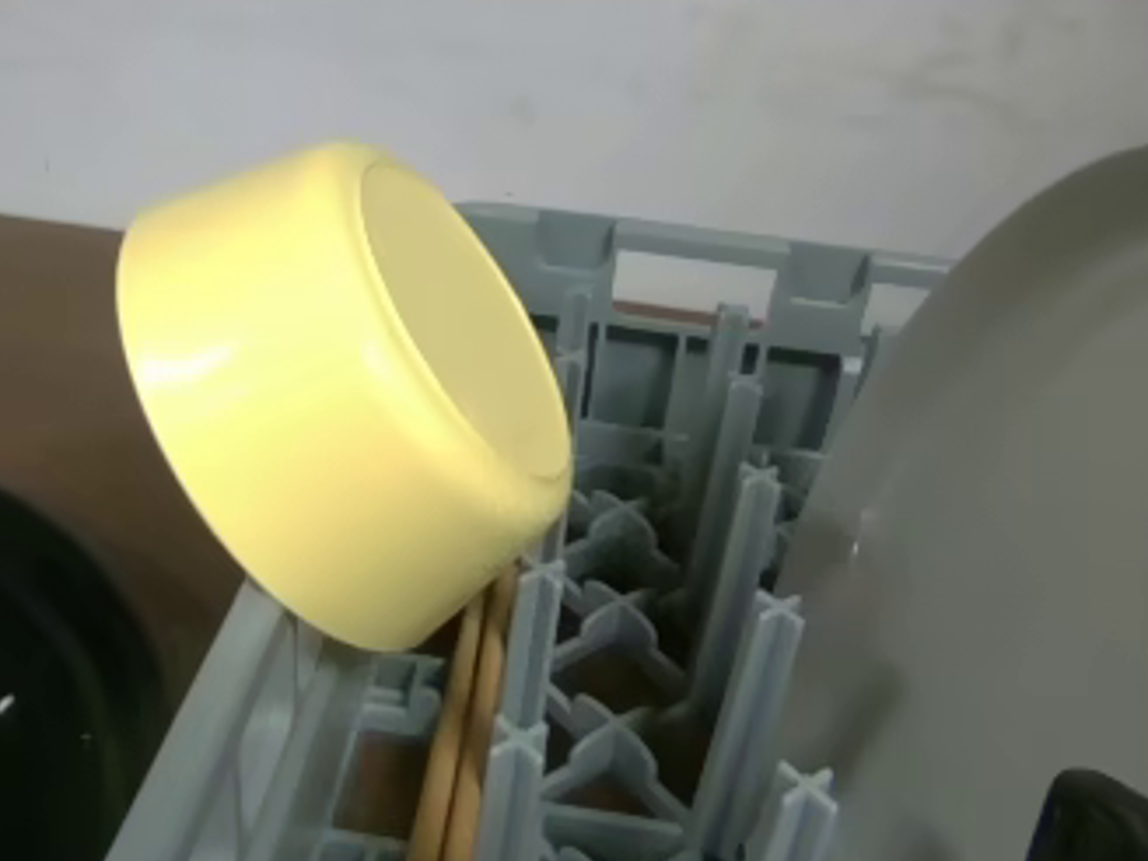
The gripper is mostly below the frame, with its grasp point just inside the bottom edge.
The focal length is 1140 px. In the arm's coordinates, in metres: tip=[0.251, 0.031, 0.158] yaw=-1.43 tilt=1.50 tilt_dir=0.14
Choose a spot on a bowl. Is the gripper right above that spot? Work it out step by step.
Bowl: pixel (348, 393)
Spot straight below the gripper: below the image
Gap right in the image ~ -0.021 m
Gap up in the image ~ 0.120 m
Image right, in the arm's axes = (cos(yaw), sin(yaw)) = (cos(-1.43), sin(-1.43)) = (0.140, -0.990)
Image up, in the arm's axes = (-sin(yaw), cos(yaw)) = (0.990, 0.140)
Move = gap right * image right + gap up * image up = -0.021 * (0.140, -0.990) + 0.120 * (0.990, 0.140) = (0.116, 0.038) m
New position = tip + move = (0.251, 0.031) + (0.116, 0.038) = (0.367, 0.069) m
Length of the move = sqrt(0.116**2 + 0.038**2) = 0.122 m
Lined up (within 0.02 m)? 0.122 >= 0.02, so no
